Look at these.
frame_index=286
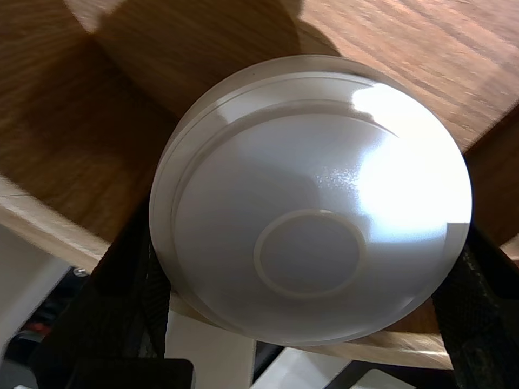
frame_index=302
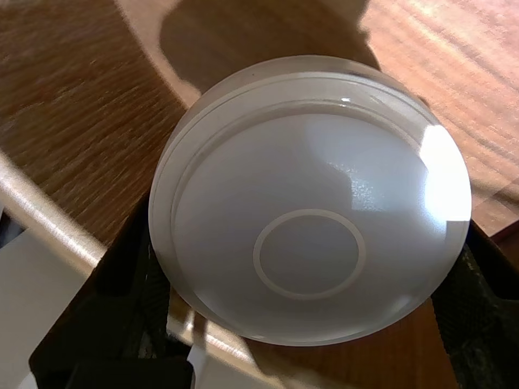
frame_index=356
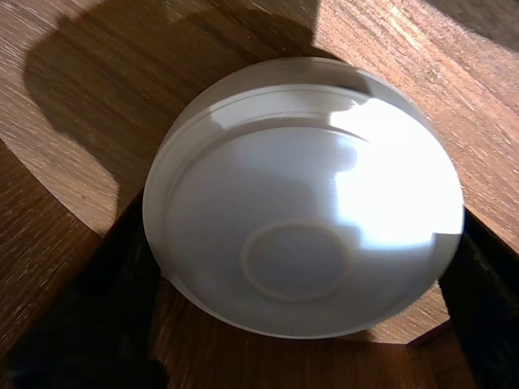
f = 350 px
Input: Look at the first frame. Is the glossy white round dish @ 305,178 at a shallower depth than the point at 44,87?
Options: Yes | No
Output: Yes
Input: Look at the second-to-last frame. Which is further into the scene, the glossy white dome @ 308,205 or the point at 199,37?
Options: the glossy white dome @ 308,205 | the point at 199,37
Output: the point at 199,37
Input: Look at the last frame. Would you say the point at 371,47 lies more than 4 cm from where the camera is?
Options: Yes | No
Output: Yes
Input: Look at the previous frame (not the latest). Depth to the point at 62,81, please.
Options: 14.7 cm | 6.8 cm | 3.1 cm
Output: 14.7 cm
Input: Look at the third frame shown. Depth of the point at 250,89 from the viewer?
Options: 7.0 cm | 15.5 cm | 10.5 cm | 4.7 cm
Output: 7.0 cm
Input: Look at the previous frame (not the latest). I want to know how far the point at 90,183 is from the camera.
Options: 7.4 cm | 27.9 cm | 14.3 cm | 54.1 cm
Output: 14.3 cm
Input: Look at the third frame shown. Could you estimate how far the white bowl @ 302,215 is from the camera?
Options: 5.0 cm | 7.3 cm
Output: 7.3 cm
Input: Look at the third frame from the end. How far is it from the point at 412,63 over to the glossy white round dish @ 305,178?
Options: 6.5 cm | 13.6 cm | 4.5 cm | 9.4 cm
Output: 13.6 cm
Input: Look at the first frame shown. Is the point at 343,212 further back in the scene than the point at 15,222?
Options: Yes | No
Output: No
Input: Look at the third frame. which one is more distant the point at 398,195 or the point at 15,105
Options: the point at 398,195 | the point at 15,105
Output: the point at 15,105
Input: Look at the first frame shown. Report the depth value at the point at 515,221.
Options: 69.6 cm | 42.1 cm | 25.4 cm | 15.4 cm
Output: 15.4 cm
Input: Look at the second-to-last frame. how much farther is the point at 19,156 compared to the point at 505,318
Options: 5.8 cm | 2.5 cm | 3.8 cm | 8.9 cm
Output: 5.8 cm
